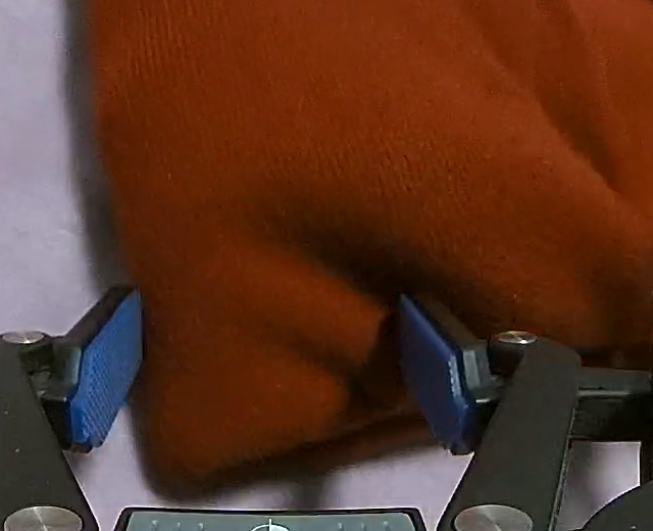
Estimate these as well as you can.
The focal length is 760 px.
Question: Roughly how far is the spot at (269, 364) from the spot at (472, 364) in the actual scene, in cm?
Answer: My estimate is 4.7 centimetres.

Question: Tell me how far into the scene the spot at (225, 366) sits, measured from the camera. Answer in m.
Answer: I'd estimate 0.146 metres.

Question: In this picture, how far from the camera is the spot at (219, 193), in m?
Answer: That's 0.149 metres.

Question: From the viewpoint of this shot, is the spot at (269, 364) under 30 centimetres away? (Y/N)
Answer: Y

